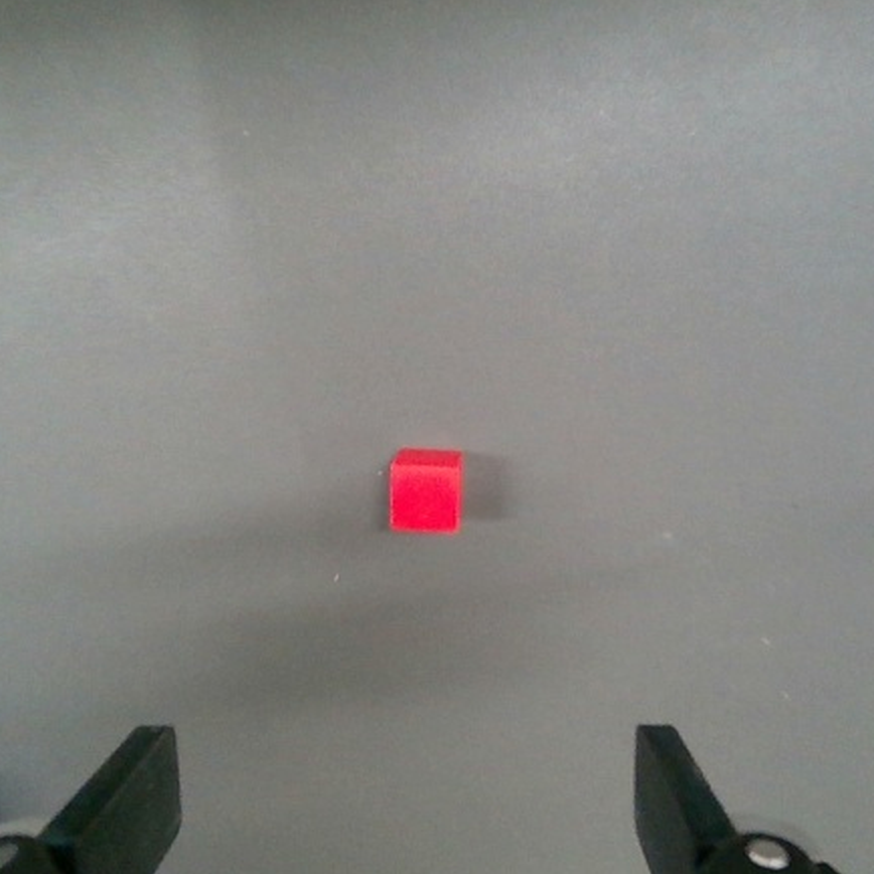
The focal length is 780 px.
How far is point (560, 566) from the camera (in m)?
0.443
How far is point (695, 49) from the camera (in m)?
0.372
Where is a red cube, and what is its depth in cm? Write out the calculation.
Location: (425, 480)
Opposite edges: (425, 450), (425, 532)
Size in the image = 532 - 450 = 82 px
Actual size: about 4.5 cm
Distance from the camera = focal length * actual size / size in the image = 780 * 4.5 / 82 = 42.8 cm
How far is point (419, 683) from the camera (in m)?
0.467
